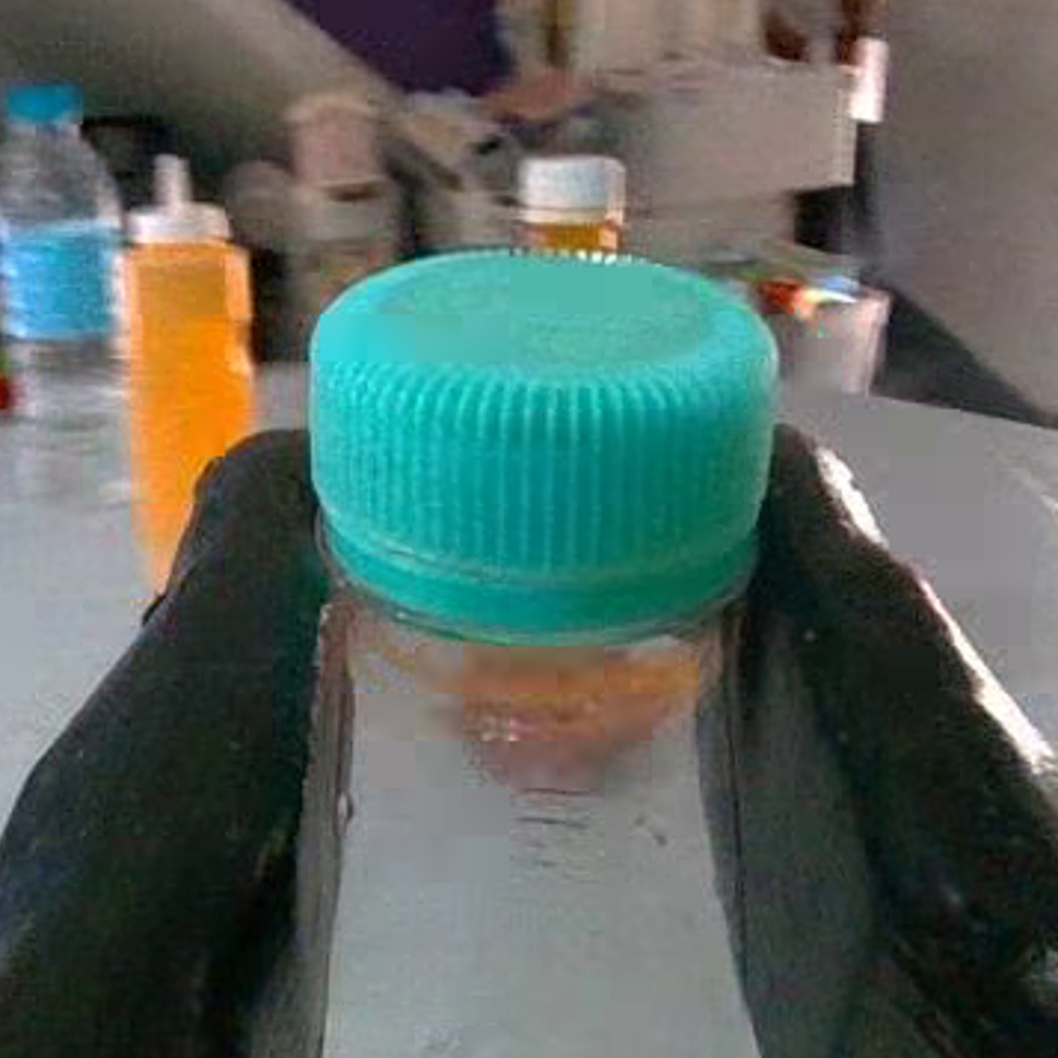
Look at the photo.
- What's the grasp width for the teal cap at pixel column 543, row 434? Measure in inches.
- approx. 1.1in
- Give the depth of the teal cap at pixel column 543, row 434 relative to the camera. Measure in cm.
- approx. 6.4cm
